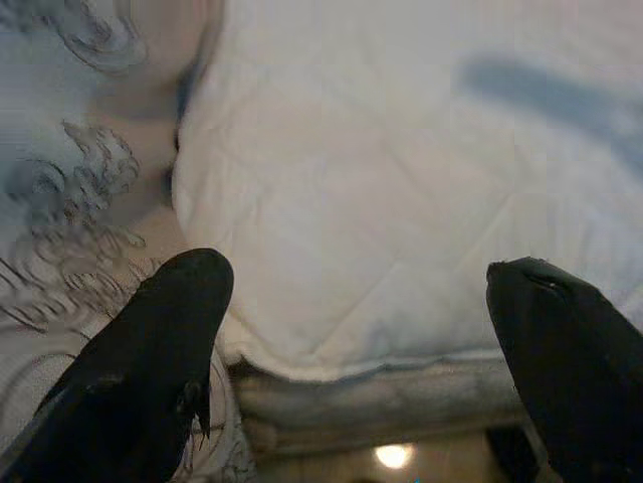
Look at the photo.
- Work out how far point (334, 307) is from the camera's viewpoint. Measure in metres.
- Close to 0.287m.
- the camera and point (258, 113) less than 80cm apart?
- Yes.
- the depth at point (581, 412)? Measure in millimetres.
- 67mm from the camera.
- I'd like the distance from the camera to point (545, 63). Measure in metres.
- It's roughly 0.360m from the lens.
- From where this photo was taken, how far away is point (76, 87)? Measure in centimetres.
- It's 23.5cm away.
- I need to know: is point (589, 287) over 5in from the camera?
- No.
